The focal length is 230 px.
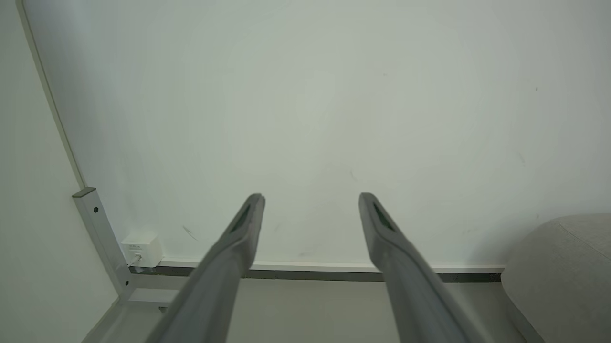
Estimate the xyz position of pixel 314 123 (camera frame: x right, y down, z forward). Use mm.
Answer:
(20, -140, 552)

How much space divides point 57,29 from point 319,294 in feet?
3.106

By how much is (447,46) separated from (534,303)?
1.996ft

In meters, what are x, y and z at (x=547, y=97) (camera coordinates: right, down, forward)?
(0.561, -0.196, 0.510)

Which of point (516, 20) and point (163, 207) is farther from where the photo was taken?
point (163, 207)

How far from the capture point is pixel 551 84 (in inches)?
19.60

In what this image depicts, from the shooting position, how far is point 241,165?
1.972ft

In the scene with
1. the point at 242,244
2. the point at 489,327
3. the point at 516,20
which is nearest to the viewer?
the point at 242,244

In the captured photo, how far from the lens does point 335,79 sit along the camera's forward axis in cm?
51.2

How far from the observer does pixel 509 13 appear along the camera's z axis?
0.448 metres

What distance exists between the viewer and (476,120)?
0.539m

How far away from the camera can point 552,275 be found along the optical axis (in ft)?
1.527

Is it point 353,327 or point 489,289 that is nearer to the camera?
point 353,327

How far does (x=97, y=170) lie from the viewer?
61.9 cm

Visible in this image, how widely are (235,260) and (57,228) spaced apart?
0.589 m

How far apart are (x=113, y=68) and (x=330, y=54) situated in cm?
49.5

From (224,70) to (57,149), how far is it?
368 millimetres

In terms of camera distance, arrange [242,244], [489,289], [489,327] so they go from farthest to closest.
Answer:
[489,289], [489,327], [242,244]

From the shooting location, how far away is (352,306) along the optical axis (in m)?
0.675

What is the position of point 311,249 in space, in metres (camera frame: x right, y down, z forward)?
(0.019, 0.209, 0.712)

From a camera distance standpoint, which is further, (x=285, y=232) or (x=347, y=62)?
(x=285, y=232)

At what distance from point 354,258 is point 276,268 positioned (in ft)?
0.807

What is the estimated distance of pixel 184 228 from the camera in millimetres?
687
